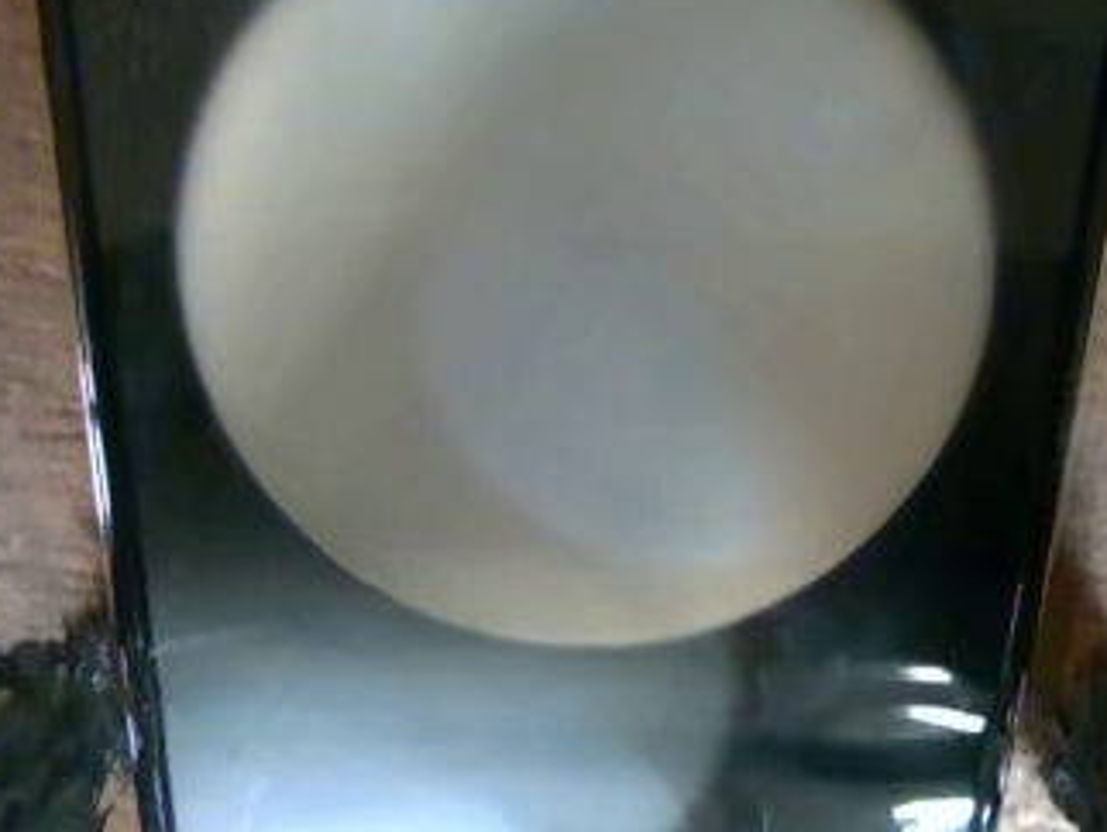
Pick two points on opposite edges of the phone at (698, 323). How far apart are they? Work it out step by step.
Physical size ≈ 7.7 cm
Edges: (80, 323), (1084, 323)
Size in pixels = 1084 − 80 = 1004 px
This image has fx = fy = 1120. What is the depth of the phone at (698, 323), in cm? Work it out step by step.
Depth = focal length × physical size / size in pixels = 1120 × 7.7 / 1004 = 8.6 cm
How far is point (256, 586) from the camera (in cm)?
9.2
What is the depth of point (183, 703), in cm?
9.6
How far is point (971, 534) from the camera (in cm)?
9.1
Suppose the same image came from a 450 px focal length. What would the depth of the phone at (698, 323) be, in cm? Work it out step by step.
Depth = focal length × physical size / size in pixels = 450 × 7.7 / 1004 = 3.5 cm
